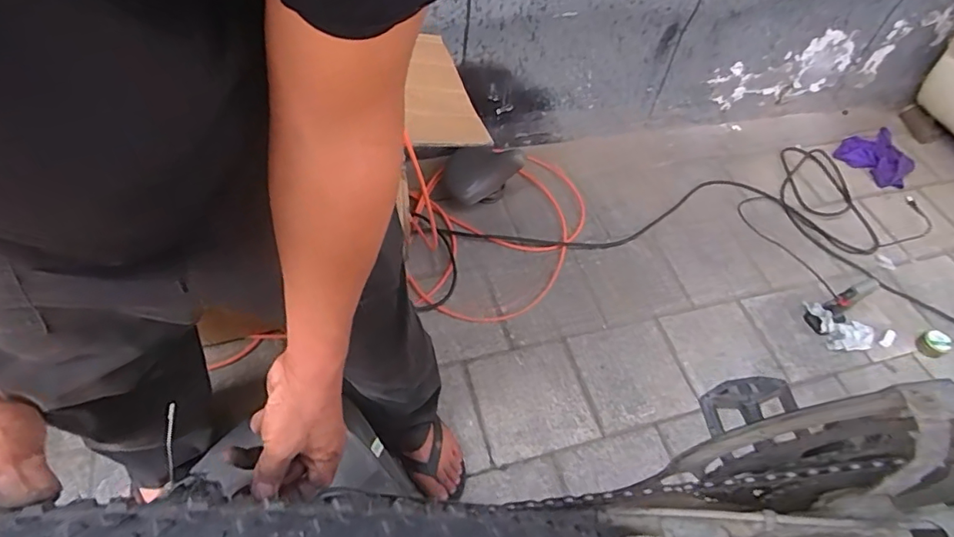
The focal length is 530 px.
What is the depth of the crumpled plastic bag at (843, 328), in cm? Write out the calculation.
Opposite edges: (802, 315), (872, 347)
Real size ≈ 20.0 cm
Size in pixels = sqrt((872 - 802)^2 + (347 - 315)^2) = 77 px
Distance from the camera = focal length * real size / size in pixels = 530 * 20.0 / 77 = 137.7 cm
